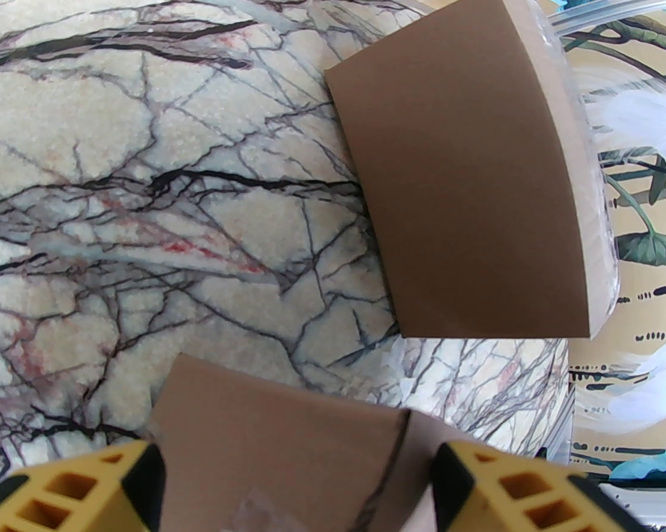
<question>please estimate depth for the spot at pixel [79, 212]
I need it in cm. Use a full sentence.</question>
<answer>The range from the camera to the spot at pixel [79, 212] is 18.1 cm.</answer>
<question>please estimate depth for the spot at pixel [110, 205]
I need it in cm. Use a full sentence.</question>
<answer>The range from the camera to the spot at pixel [110, 205] is 19.3 cm.</answer>
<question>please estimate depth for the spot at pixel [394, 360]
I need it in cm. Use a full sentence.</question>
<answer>The range from the camera to the spot at pixel [394, 360] is 32.9 cm.</answer>
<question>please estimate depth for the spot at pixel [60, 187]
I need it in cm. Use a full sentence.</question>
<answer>The range from the camera to the spot at pixel [60, 187] is 17.4 cm.</answer>
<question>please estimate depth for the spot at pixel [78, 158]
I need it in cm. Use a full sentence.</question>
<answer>The range from the camera to the spot at pixel [78, 158] is 18.1 cm.</answer>
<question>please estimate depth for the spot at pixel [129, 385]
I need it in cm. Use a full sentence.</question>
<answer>The range from the camera to the spot at pixel [129, 385] is 19.1 cm.</answer>
